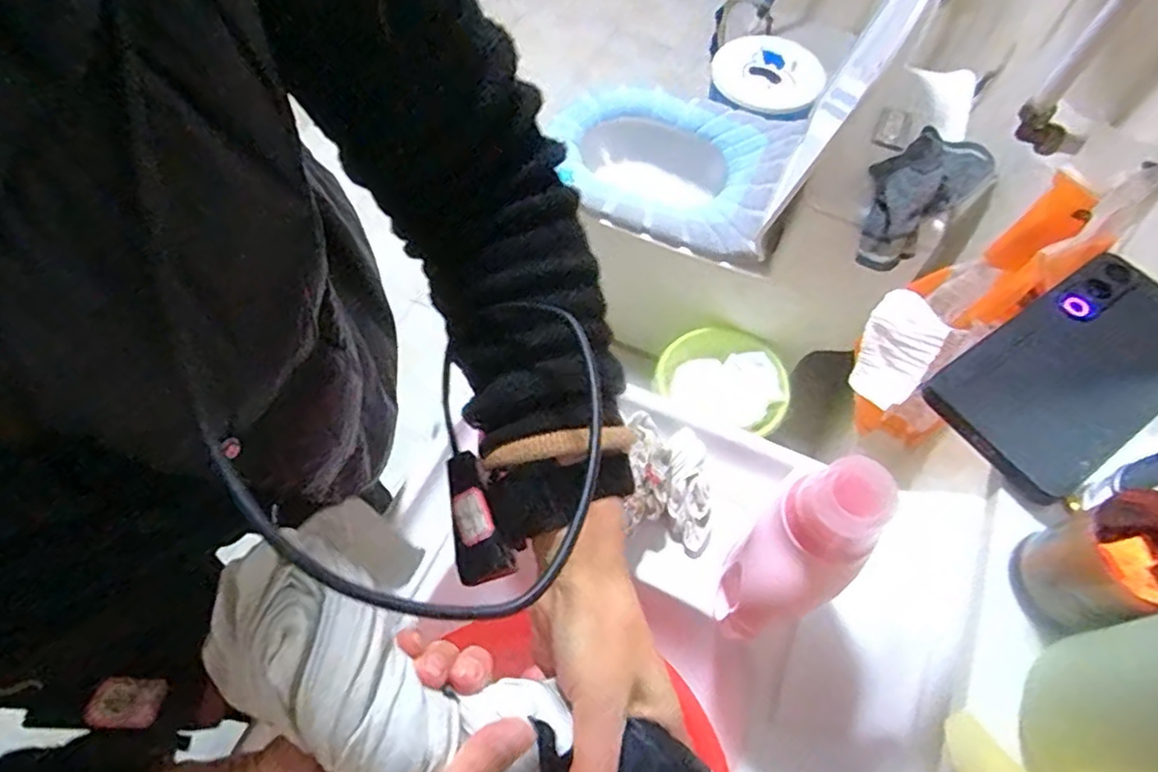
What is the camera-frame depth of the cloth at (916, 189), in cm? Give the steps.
Edge pixels: (857, 262), (983, 146)
True size across the line of sight ≈ 24.1 cm
Apparent size = √((983 − 857)² + (262 − 146)²) = 171 px
Focal length ≈ 650 px
Depth = focal length × true size / apparent size = 650 × 24.1 / 171 = 91.6 cm
